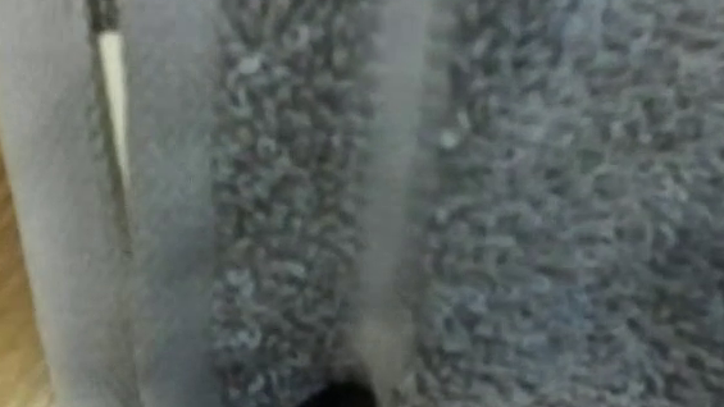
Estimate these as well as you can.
[INFO] point column 602, row 68 depth (from camera): 12.0 centimeters
[INFO] depth to point column 335, row 248: 13.4 centimeters
[INFO] point column 115, row 17 ↔ point column 602, row 68 distance: 6.2 centimeters
[INFO] point column 303, row 33 depth (from camera): 12.2 centimeters
[INFO] viewer distance to point column 502, row 150: 12.5 centimeters
[INFO] sensor-to-point column 115, row 17 distance: 12.1 centimeters
[INFO] camera range to point column 172, row 96: 12.4 centimeters
[INFO] point column 335, row 248–point column 502, row 150 distance: 2.8 centimeters
